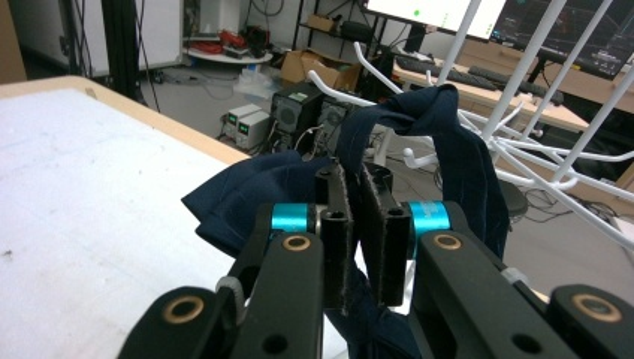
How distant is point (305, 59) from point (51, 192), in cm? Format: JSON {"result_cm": 255.3}
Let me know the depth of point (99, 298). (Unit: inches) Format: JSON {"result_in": 10.4}
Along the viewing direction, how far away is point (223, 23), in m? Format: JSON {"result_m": 2.816}
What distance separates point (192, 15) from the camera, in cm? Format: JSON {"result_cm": 263.5}
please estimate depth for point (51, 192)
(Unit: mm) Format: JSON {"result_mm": 347}
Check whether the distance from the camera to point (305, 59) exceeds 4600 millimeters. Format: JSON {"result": false}
